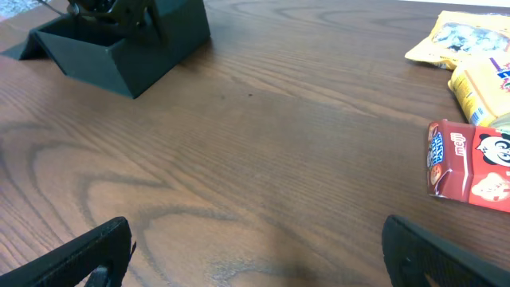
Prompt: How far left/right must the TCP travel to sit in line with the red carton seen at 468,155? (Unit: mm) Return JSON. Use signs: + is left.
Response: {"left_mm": -170}

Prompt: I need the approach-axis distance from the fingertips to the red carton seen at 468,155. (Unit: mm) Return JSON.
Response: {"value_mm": 109}

